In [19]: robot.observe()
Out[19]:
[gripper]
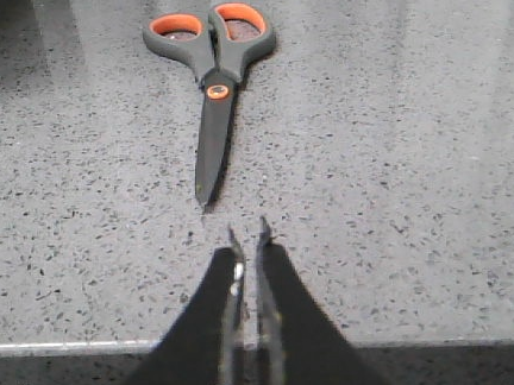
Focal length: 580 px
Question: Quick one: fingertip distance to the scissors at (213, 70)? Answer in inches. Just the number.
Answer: 7.9

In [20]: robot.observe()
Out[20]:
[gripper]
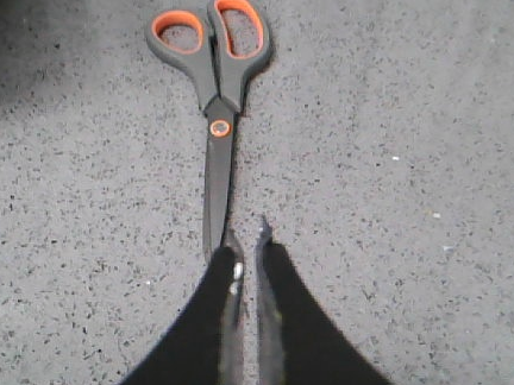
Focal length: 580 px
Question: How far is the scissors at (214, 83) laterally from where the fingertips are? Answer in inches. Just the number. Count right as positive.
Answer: -0.7

